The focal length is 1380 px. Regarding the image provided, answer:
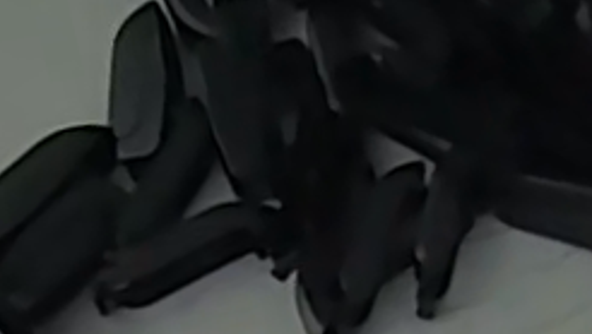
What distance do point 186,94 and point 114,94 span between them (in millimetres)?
21

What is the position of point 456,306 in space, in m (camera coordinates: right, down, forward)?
(0.044, 0.039, 0.381)

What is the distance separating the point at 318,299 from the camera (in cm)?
37.1

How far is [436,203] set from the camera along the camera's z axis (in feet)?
1.263

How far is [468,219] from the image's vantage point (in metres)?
0.384

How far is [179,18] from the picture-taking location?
0.431m

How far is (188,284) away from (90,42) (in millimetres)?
87

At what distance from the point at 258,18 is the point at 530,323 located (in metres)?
0.128

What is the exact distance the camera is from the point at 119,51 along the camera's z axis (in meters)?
0.421

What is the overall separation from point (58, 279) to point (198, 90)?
0.071m

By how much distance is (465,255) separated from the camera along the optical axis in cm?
38.8

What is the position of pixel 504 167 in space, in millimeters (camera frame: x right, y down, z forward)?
(59, 0, 391)

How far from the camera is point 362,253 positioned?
0.379m

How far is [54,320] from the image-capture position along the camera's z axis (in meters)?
0.382

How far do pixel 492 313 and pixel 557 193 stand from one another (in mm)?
39

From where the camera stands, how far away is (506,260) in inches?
15.29

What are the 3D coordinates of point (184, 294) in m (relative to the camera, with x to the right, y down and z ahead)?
(-0.032, 0.036, 0.393)

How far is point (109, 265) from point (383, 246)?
0.251 ft
